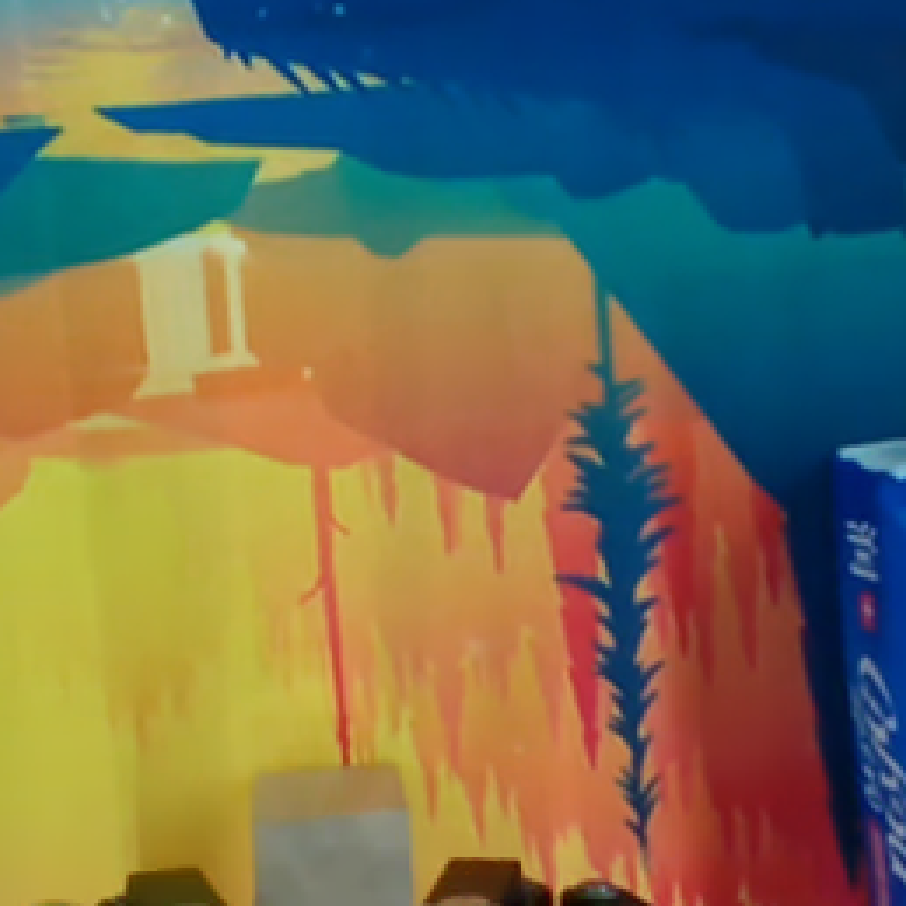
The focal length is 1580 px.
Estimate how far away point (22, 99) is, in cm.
29.5
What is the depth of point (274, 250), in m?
0.301
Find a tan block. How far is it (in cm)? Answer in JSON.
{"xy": [330, 813], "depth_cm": 28.4}
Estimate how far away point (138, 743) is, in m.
0.308
